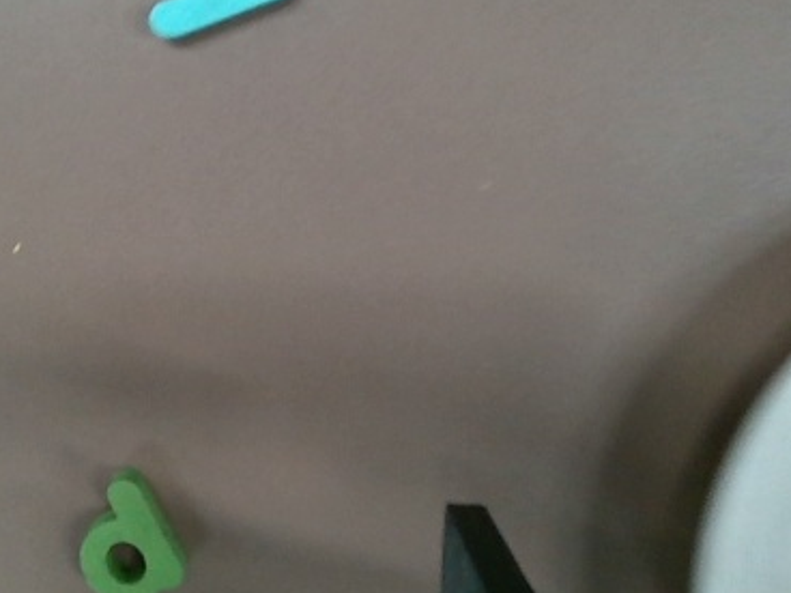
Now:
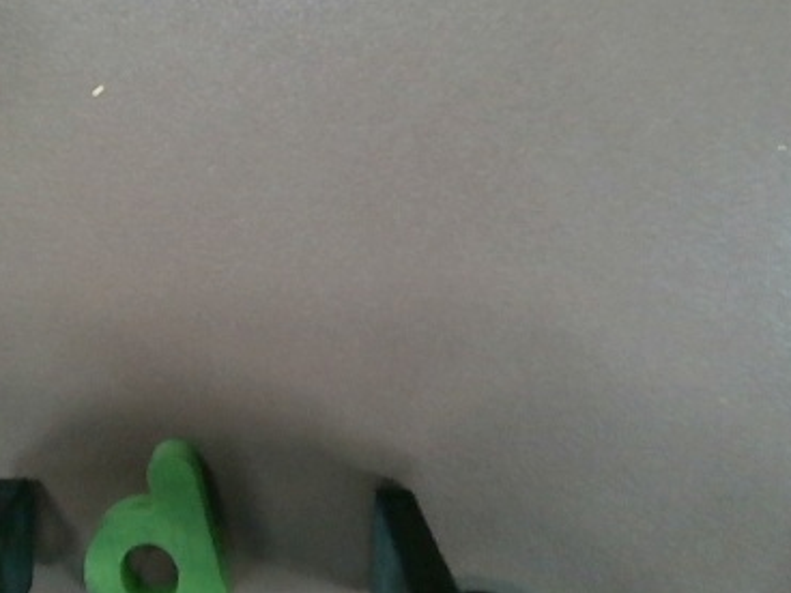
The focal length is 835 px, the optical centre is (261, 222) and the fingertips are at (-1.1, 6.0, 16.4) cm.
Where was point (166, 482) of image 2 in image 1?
[124, 502]
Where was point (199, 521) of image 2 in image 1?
[153, 524]
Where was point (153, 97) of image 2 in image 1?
[55, 244]
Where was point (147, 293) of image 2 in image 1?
[83, 375]
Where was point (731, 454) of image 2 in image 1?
[525, 381]
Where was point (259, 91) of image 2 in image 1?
[125, 224]
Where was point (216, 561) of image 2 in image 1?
[170, 548]
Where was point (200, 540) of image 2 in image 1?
[156, 536]
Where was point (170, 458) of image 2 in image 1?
[124, 487]
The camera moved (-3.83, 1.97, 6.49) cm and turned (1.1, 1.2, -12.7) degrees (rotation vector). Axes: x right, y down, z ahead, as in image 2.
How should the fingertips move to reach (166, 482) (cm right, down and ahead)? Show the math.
In image 1: (124, 502)
Lens distortion: small
Corrected for the turn = (124, 502) rotated by (-1.1, -1.2, 12.7) degrees = (44, 482)
Shift in x = 44 − 166 = -122 px
Pixels from centre = 44 − 261 = -217 px
Depth = (focal length × move right − pixels from centre × move ahead) ÷ shift = (835 × (-3.83) − (-217) × 6.49) ÷ (-122) = (-3198.05 − (-1408.33)) ÷ (-122) = -1789.72 ÷ (-122) = 14.7 cm
Right of the camera = (x − centre x) × depth ÷ focal length = (166 − 261) × 14.7 ÷ 835 = -1.7 cm
Down from the camera = (y − centre y) × depth ÷ focal length = (482 − 222) × 14.7 ÷ 835 = 4.6 cm
From the fingertips = (right, down, depth) − fingertips = (-1.7, 4.6, 14.7) − (-1.1, 6.0, 16.4) = (-0.6, -1.4, -1.7) cm
Between the fingers? maybe
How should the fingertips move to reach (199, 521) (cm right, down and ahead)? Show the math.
In image 1: (153, 524)
Lens distortion: small
Corrected for the turn = (153, 524) rotated by (-1.1, -1.2, 12.7) degrees = (68, 510)
Shift in x = 68 − 199 = -131 px
Pixels from centre = 68 − 261 = -193 px
Depth = (focal length × move right − pixels from centre × move ahead) ÷ shift = (835 × (-3.83) − (-193) × 6.49) ÷ (-131) = (-3198.05 − (-1252.57)) ÷ (-131) = -1945.48 ÷ (-131) = 14.9 cm
Right of the camera = (x − centre x) × depth ÷ focal length = (199 − 261) × 14.9 ÷ 835 = -1.1 cm
Down from the camera = (y − centre y) × depth ÷ focal length = (521 − 222) × 14.9 ÷ 835 = 5.3 cm
From the fingertips = (right, down, depth) − fingertips = (-1.1, 5.3, 14.9) − (-1.1, 6.0, 16.4) = (0.0, -0.7, -1.5) cm
Between the fingers? yes
